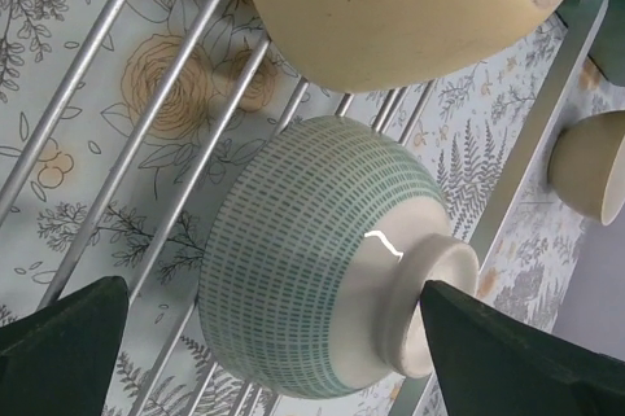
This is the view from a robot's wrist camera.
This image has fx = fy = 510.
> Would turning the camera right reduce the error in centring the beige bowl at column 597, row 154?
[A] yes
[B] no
[A]
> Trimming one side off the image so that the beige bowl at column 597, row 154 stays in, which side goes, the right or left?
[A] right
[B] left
[B]
